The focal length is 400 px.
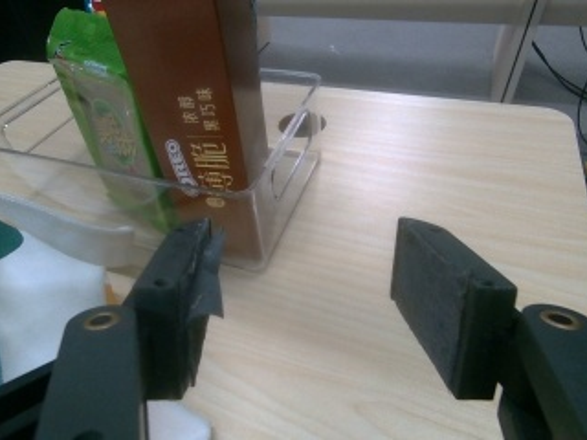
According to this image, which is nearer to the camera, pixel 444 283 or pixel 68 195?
pixel 444 283

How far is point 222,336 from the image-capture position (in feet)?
0.826

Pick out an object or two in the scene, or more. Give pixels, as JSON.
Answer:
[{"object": "clear plastic tray", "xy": [283, 173]}]

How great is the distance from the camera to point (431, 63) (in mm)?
1909

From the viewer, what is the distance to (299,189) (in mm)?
334

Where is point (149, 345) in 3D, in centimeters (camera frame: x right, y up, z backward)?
(-2.6, -2.3, -7.0)

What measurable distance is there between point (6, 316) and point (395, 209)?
10.53 inches

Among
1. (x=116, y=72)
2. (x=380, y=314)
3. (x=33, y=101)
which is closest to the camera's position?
(x=116, y=72)

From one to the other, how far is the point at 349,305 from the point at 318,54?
2011 millimetres

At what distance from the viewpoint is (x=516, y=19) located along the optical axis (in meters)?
1.343

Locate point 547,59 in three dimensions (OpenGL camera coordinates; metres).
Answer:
(1.111, 0.704, -1.816)

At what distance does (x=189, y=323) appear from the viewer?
0.246 ft

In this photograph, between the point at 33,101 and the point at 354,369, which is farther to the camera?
the point at 33,101

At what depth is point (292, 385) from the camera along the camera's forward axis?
0.746 feet

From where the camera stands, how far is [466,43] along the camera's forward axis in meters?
2.036

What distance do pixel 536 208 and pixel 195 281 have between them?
315 mm

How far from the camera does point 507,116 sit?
16.06 inches

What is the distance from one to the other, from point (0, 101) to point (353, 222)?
1.701 feet
